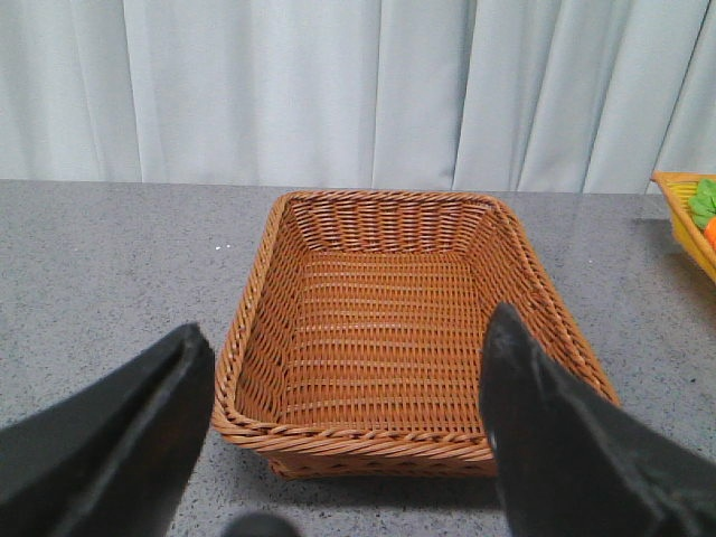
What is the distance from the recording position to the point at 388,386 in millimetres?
417

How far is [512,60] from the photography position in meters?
0.663

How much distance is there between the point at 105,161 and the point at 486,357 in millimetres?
746

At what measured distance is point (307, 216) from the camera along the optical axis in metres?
0.587

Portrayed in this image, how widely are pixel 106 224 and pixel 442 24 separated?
1.507ft

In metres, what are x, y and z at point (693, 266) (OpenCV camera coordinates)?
(0.371, 0.023, 0.618)

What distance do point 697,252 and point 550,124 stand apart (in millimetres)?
240

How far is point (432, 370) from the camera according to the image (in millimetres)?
434

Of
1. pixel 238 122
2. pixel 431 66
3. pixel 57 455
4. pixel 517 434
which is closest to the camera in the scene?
pixel 57 455

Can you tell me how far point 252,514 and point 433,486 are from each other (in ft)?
0.374

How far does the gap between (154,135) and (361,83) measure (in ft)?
0.923

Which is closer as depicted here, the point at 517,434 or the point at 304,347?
the point at 517,434

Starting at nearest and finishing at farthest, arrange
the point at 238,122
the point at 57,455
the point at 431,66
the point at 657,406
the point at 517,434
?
1. the point at 57,455
2. the point at 517,434
3. the point at 657,406
4. the point at 431,66
5. the point at 238,122

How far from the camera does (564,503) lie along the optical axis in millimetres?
80

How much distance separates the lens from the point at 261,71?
0.690m

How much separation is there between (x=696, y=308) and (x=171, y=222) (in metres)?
0.577

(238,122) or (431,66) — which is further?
(238,122)

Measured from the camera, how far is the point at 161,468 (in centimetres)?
8.6

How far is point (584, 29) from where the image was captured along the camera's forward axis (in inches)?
26.02

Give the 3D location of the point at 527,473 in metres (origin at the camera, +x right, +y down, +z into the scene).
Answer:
(0.027, 0.037, 0.090)

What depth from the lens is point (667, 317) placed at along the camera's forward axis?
0.532m

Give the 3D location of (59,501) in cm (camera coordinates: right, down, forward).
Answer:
(-3.5, 3.0, 6.4)

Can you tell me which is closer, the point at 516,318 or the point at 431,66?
the point at 516,318
